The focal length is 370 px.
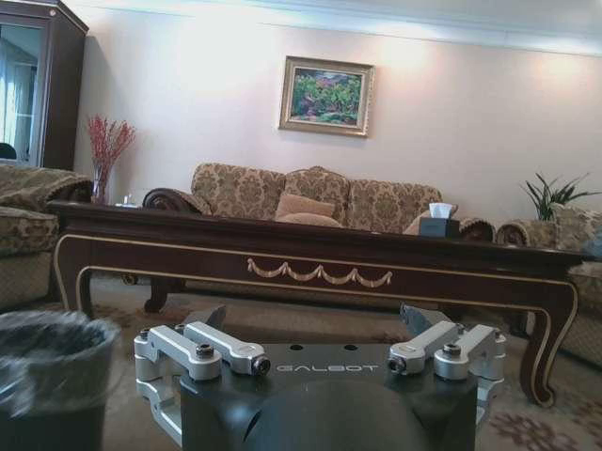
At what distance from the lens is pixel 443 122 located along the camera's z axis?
3.354 m

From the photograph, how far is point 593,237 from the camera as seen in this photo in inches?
74.85

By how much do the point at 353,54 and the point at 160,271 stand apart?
9.678 ft

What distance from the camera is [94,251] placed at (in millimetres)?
1158

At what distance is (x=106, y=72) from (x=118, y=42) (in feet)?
0.976

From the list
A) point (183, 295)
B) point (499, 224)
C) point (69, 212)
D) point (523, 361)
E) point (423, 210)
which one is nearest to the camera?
point (69, 212)

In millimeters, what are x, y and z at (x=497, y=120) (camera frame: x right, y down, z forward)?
(1843, -989, 3357)

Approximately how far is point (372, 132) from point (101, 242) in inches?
107.05

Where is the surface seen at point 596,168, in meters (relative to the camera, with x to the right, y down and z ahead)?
(2.768, -0.550, 3.360)

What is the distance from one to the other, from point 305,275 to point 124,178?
2.741 metres

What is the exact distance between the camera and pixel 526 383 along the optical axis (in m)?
1.208

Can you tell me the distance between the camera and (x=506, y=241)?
2.273 meters

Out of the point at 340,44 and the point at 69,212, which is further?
the point at 340,44

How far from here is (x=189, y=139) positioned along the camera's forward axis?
3339 mm

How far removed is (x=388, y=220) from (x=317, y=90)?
1358 millimetres

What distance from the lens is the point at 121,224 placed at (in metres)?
1.150

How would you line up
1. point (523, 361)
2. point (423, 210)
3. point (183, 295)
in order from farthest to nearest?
point (423, 210)
point (183, 295)
point (523, 361)

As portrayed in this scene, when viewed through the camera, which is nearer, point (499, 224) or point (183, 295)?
point (183, 295)

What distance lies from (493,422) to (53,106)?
3544 mm

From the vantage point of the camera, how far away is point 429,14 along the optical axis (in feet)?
10.920

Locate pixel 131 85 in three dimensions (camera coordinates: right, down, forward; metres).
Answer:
(-1.504, -1.307, 3.335)

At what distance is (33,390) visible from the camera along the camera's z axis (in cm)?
54.7

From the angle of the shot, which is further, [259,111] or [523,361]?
[259,111]
